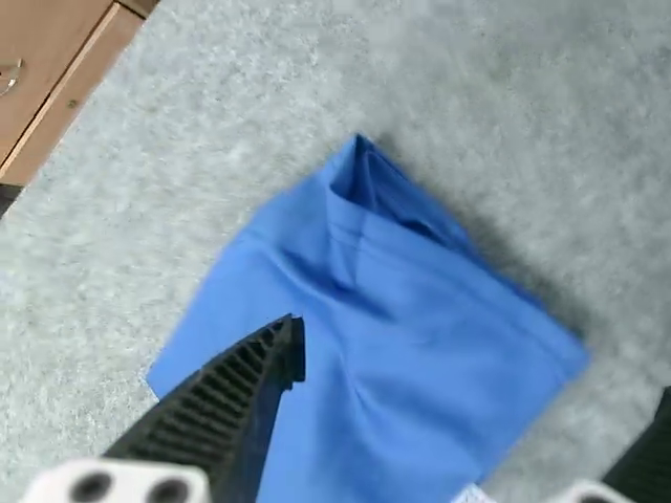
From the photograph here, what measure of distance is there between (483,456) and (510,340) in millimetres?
53

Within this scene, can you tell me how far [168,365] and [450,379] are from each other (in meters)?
0.169

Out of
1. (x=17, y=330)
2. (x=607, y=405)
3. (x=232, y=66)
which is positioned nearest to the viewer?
(x=607, y=405)

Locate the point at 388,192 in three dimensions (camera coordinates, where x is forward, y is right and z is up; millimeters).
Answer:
(222, 28, 25)

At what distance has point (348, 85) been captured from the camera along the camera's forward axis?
9.04 inches

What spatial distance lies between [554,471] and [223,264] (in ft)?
0.616

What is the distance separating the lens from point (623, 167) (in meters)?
0.186

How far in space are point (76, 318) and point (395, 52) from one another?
278 millimetres

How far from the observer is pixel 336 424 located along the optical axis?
23.8 cm

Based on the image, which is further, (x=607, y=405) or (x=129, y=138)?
(x=129, y=138)

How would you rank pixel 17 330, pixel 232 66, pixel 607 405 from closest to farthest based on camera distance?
1. pixel 607 405
2. pixel 232 66
3. pixel 17 330

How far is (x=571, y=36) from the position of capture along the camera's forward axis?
0.188 meters

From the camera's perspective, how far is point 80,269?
12.96 inches

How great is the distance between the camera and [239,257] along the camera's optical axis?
0.257 metres

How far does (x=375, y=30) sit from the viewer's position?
0.724 feet

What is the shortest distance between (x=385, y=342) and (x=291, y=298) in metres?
0.052

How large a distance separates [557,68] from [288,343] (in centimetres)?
15.7

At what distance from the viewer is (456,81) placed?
20.8 centimetres

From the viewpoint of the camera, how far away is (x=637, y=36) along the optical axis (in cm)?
17.9

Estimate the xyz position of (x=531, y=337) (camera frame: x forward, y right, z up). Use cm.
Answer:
(20.1, 8.5, -3.9)

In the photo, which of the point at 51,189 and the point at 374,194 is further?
the point at 51,189

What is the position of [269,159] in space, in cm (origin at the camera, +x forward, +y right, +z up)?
(25.3, -3.1, 4.5)

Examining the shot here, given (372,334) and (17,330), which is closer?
(372,334)
